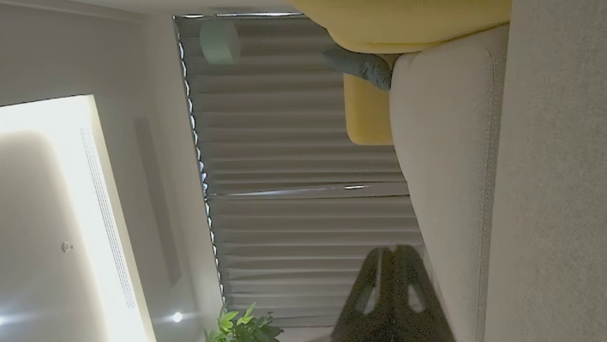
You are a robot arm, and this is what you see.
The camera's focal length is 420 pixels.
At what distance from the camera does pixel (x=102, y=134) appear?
Approx. 3.40 m.
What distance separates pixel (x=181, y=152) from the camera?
Approx. 4.14 m.
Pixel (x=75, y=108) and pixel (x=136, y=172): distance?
Approx. 0.81 m.
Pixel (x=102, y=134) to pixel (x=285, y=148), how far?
Approx. 1.40 m.
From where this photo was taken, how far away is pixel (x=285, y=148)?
Approx. 4.00 m.
